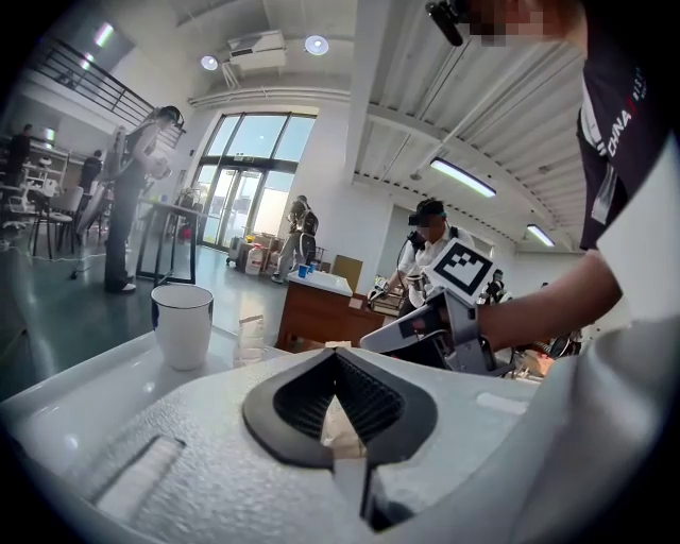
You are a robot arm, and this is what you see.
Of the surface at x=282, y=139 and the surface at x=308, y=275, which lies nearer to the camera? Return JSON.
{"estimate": "surface at x=308, y=275"}
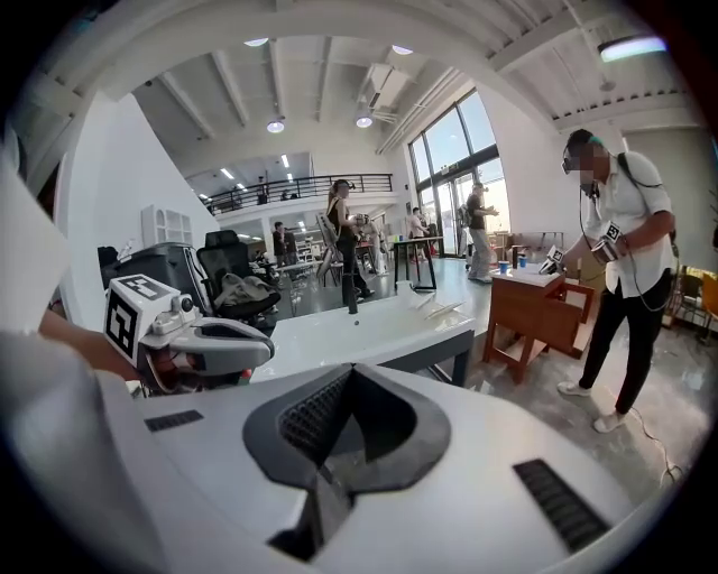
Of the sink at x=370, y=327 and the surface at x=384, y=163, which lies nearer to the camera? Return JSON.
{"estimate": "sink at x=370, y=327"}
